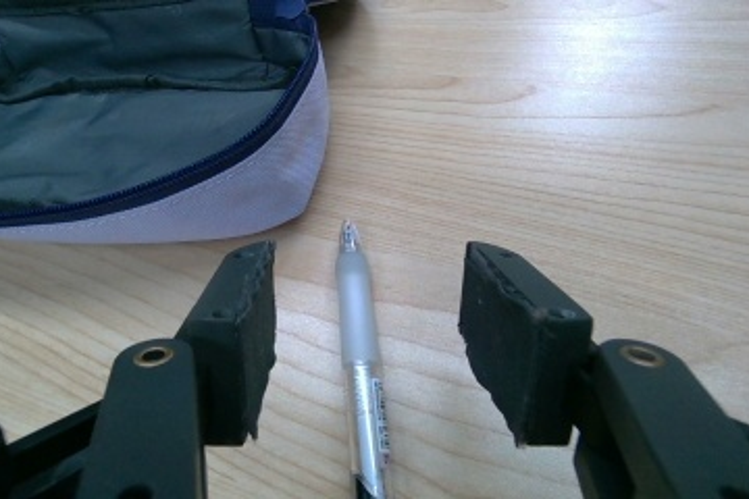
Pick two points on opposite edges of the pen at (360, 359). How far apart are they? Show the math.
Actual size ~ 1.2 cm
Edge pixels: (342, 361), (379, 358)
Apparent size = sqrt((379 - 342)**2 + (361 - 358)**2) = 37 px
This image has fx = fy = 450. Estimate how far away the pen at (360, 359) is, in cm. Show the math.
Depth = focal length * actual size / apparent size = 450 * 1.2 / 37 = 14.6 cm
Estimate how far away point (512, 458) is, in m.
0.124
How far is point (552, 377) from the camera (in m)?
0.071
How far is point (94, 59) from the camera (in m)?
0.230
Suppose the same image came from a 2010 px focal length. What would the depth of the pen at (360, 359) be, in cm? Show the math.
Depth = focal length * actual size / apparent size = 2010 * 1.2 / 37 = 65.2 cm
